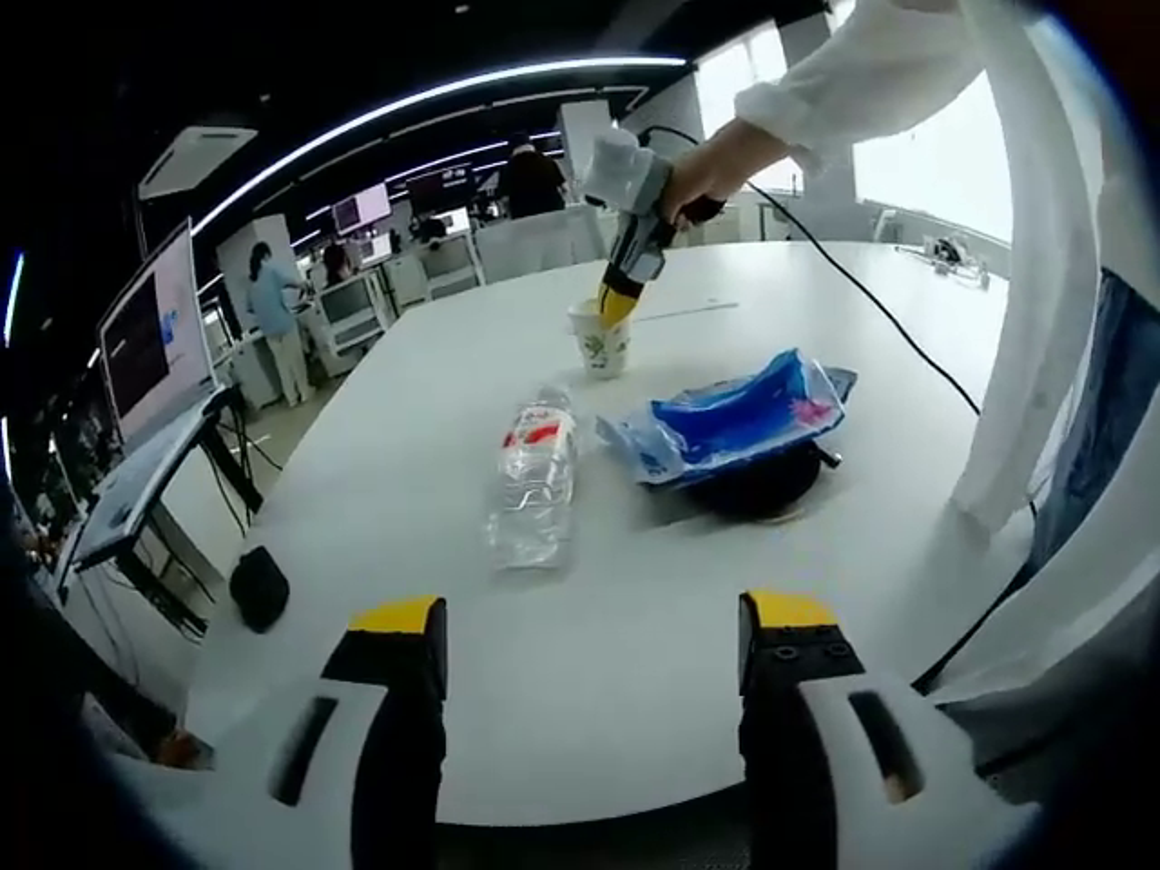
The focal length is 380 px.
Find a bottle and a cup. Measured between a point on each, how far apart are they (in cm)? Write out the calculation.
Bottle: at (530, 521), depth ≈ 24.6 cm
Cup: at (602, 345), depth ≈ 41.5 cm
Gap across the image ≈ 16.2 cm
Depth gap = 41.5 - 24.6 = 16.9 cm
Total distance = sqrt(gap across the image^2 + depth gap^2) = sqrt(16.2^2 + 16.9^2) = 23.4 cm
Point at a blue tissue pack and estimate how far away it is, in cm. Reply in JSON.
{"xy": [718, 426], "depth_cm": 26.1}
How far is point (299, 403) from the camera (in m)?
2.786
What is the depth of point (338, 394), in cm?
58.4
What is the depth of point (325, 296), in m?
2.157
